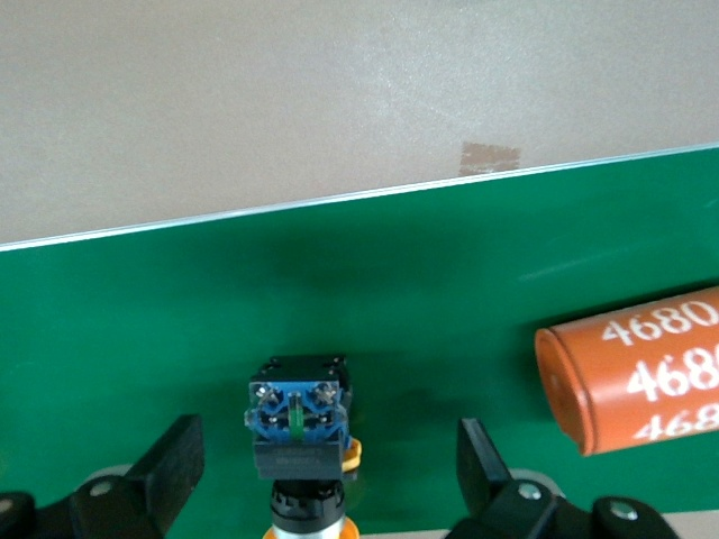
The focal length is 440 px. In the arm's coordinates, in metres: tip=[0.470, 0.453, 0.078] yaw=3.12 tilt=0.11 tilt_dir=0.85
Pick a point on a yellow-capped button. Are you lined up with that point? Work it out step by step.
Yellow-capped button: at (293, 421)
Going straight down, the gripper lands at: (333, 429)
Gap right in the image ≈ -0.010 m
Gap up in the image ≈ 0.015 m
Image right, in the arm's axes = (cos(yaw), sin(yaw)) = (cos(3.12), sin(3.12)) = (-1.000, 0.022)
Image up, in the arm's axes = (-sin(yaw), cos(yaw)) = (-0.022, -1.000)
Move = gap right × image right + gap up × image up = -0.010 × (-1.000, 0.022) + 0.015 × (-0.022, -1.000) = (0.010, -0.015) m
Goal = tip + move = (0.470, 0.453) + (0.010, -0.015) = (0.480, 0.438) m
Length of the move = √(0.010² + (-0.015)²) = 0.018 m
Lined up (within 0.02 m)? 0.018 < 0.02, so yes
